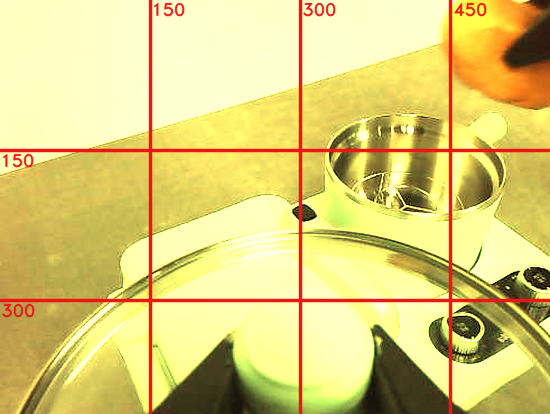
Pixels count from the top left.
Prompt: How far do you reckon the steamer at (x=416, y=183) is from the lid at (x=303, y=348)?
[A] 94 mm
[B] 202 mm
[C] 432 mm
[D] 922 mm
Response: [C]

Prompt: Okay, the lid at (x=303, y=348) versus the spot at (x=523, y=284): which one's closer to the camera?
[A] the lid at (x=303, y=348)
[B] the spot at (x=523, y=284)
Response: [A]

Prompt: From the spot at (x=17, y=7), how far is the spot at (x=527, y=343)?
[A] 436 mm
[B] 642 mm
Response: [B]

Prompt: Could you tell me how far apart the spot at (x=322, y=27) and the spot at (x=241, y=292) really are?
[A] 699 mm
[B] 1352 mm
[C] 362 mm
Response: [A]

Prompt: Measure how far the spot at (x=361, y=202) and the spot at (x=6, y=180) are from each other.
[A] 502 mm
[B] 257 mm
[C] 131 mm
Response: [A]

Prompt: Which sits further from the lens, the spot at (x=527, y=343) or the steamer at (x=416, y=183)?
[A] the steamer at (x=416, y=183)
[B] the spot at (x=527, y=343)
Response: [A]

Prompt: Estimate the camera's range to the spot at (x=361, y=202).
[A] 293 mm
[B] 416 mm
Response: [B]

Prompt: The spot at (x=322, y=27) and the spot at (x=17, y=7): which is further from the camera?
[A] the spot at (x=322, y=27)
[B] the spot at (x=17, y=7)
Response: [A]

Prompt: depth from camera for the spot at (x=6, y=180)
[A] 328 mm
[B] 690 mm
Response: [B]

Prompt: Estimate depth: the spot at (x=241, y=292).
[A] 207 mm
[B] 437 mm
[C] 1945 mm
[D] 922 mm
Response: [A]

